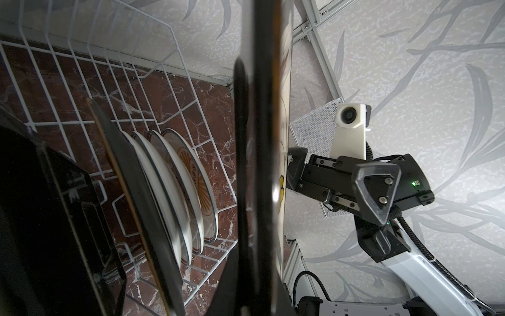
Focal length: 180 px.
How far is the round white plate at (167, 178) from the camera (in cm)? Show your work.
Real size: about 13.6 cm
Edges: (147, 140), (191, 251)
Size in the image = sqrt((191 - 147)^2 + (251 - 140)^2) = 119 px
Depth = focal length * real size / size in the image = 180 * 13.6 / 119 = 20.6 cm
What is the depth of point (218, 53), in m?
0.591
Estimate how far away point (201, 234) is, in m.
0.227
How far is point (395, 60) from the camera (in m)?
0.556
